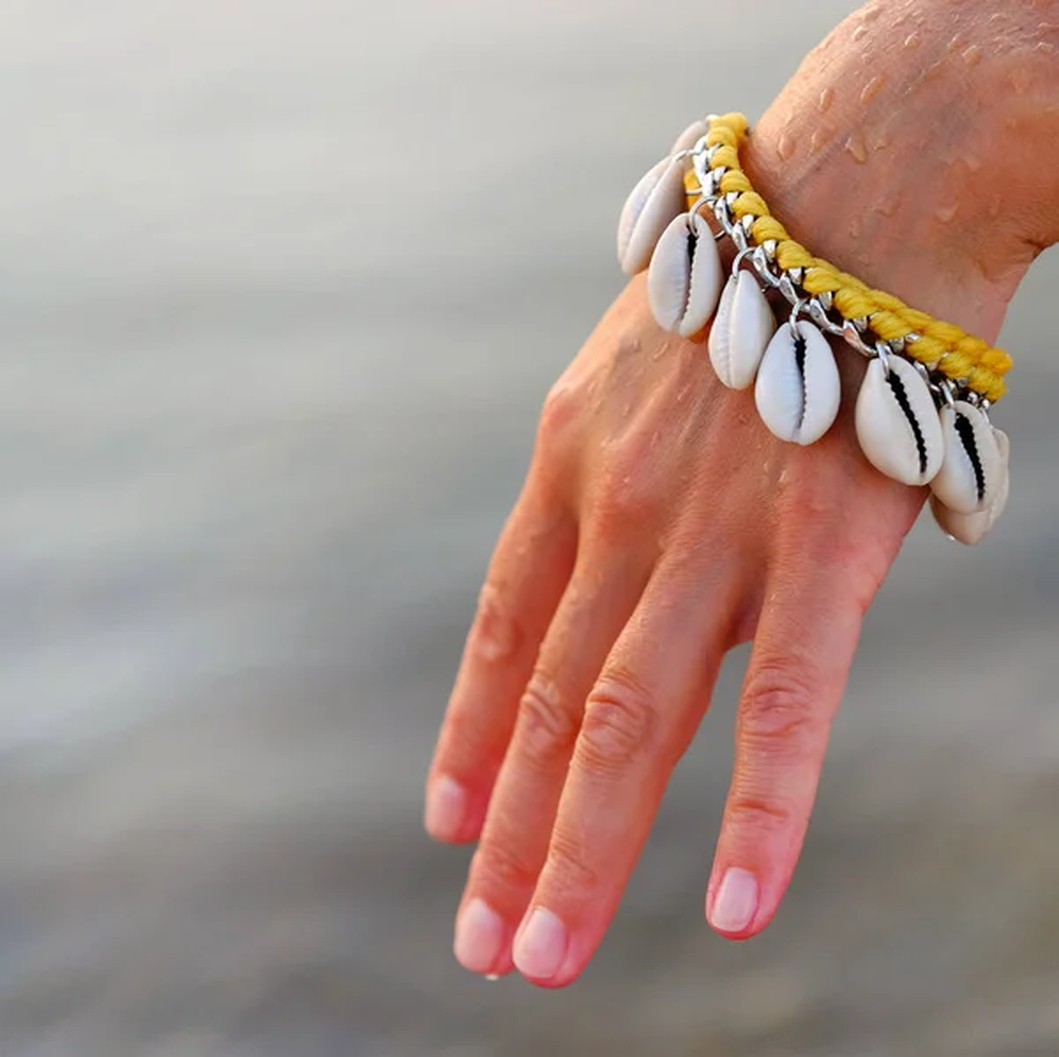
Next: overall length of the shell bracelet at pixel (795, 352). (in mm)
Approximately 82mm.

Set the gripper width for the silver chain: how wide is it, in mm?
Approximately 6mm.

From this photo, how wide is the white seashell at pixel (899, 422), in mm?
Approximately 14mm.

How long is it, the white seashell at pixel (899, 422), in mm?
Approximately 21mm.

